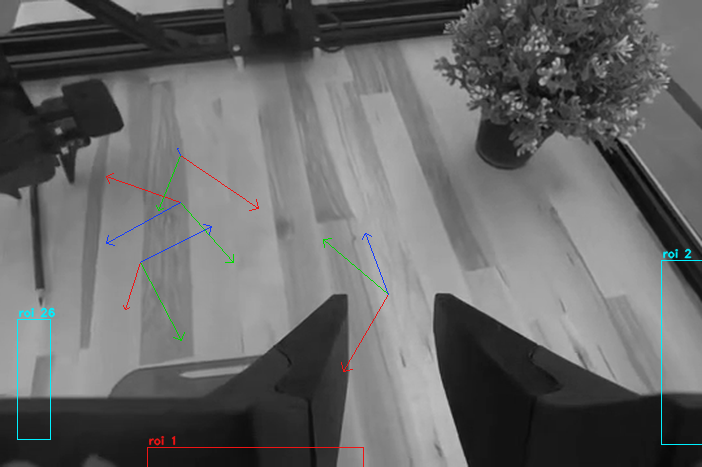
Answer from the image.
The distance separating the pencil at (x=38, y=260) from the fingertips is 437 millimeters.
